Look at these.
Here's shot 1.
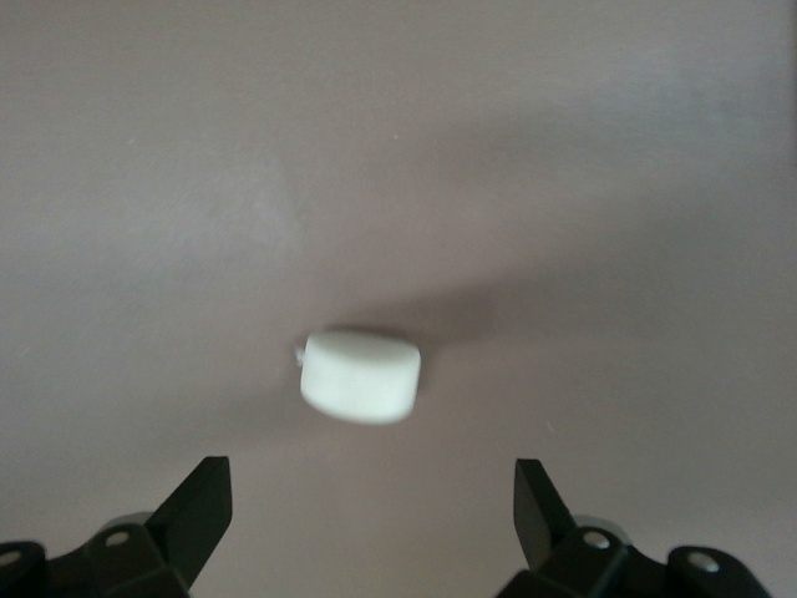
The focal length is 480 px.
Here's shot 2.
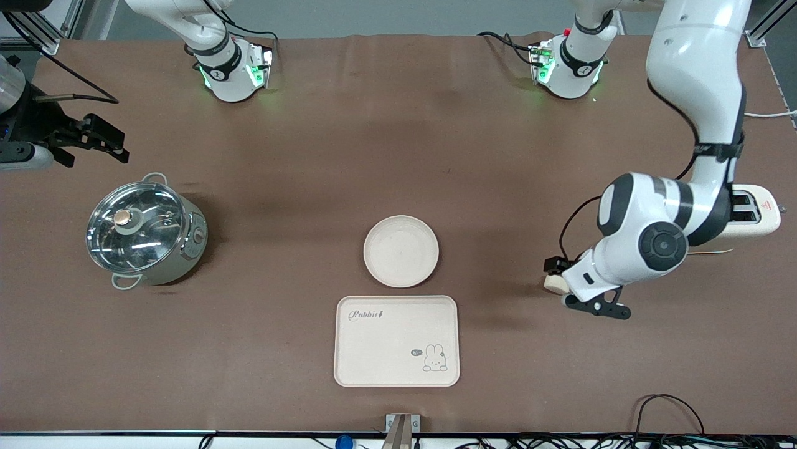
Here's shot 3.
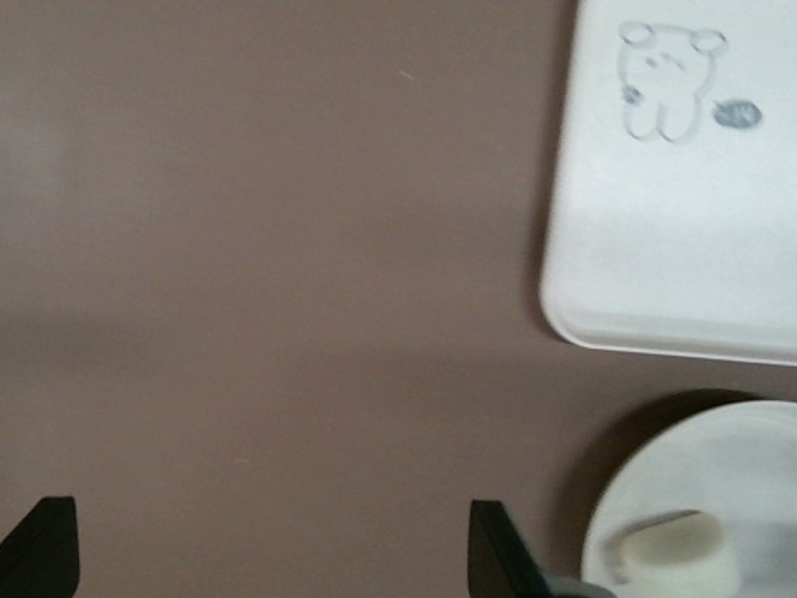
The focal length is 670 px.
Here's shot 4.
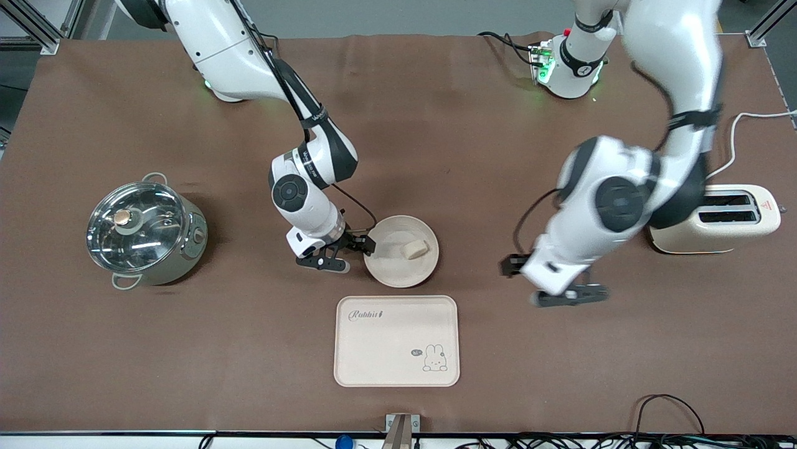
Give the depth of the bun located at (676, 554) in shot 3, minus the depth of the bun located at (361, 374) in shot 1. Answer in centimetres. 16.8 centimetres.
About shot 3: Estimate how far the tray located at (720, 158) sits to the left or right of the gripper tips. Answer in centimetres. Right by 24.2 centimetres.
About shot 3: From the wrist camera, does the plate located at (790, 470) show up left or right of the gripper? Right.
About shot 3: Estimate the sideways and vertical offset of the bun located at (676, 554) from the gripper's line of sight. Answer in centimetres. Right by 23.4 centimetres and down by 12.4 centimetres.
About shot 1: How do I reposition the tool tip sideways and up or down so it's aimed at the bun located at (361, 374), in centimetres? Left by 1.0 centimetres and up by 2.0 centimetres.
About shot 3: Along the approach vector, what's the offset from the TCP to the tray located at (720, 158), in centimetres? 22.4 centimetres.
